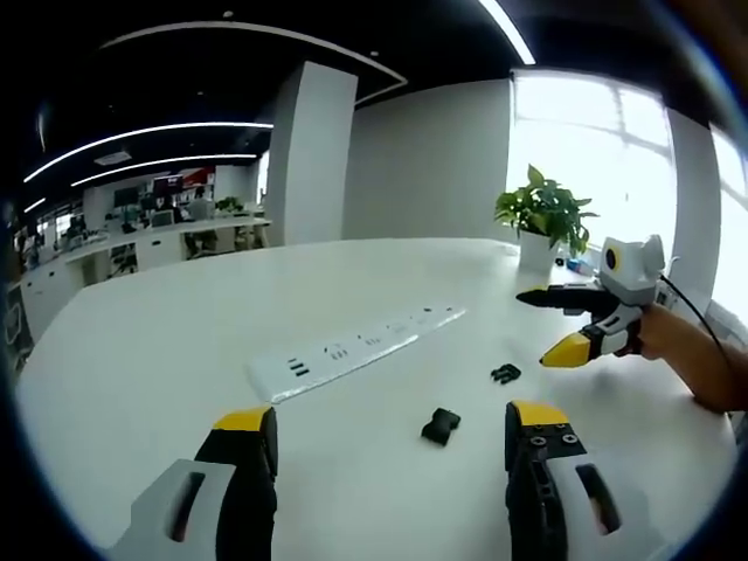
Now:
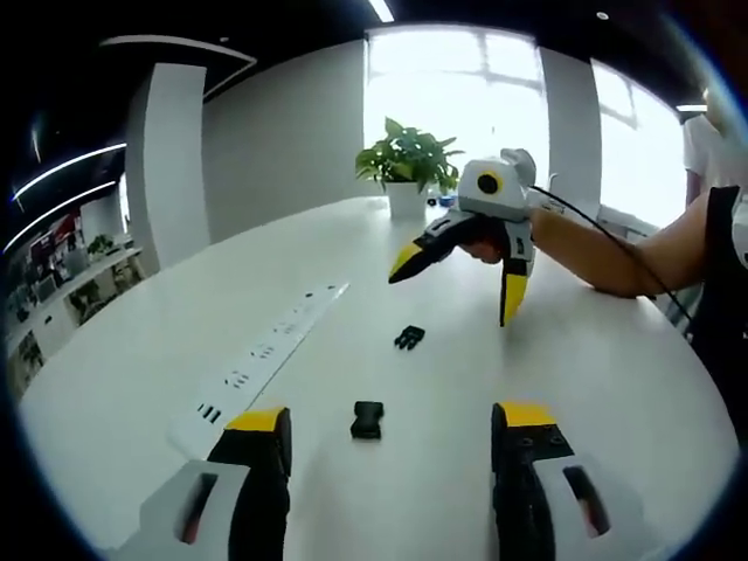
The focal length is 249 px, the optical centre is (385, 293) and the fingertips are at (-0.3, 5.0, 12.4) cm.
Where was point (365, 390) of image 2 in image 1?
[449, 401]
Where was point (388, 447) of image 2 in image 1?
[451, 454]
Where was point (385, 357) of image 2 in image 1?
[478, 382]
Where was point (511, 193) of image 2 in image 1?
[626, 272]
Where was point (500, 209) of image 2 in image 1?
[618, 288]
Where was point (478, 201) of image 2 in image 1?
[607, 276]
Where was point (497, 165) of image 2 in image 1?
[623, 244]
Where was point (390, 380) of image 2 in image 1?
[477, 401]
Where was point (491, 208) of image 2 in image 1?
[613, 285]
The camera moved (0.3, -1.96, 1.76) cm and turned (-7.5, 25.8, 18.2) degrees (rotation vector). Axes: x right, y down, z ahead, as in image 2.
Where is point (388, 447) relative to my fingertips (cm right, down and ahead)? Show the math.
In image 1: (451, 454)
Lens distortion: noticeable, but triangulation still works here
Corrected for the turn = (451, 454) rotated by (7.5, -25.8, -18.2) degrees = (375, 396)
Parallax in y = 396 - 447 = -51 px
Pixels from centre = 396 - 293 = 103 px
Depth = (focal length * move down - pixels from centre * move ahead) / parallax = (249 * (-1.96) - 103 * 1.76) / (-51) = (-488.04 - 181.28) / (-51) = -669.32 / (-51) = 13.1 cm
Right of the camera ≈ 0.2 cm
Down from the camera ≈ 9.3 cm
Offset = (right, down, depth) - fingertips = (0.2, 9.3, 13.1) - (-0.3, 5.0, 12.4) = (0.5, 4.3, 0.7) cm
Would the fingertips close on that exact spot? no
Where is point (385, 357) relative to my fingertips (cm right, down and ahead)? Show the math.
In image 1: (478, 382)
Lens distortion: too large to triangulate
Depth ≈ 21.8 cm
Right of the camera = (x - centre x) * depth / focal length = (385 - 385) * 21.8 / 249 = 0.0 cm
Down from the camera = (y - centre y) * depth / focal length = (357 - 293) * 21.8 / 249 = 5.6 cm
Offset = (right, down, depth) - fingertips = (0.0, 5.6, 21.8) - (-0.3, 5.0, 12.4) = (0.3, 0.6, 9.4) cm
Would the fingertips close on that exact spot? no
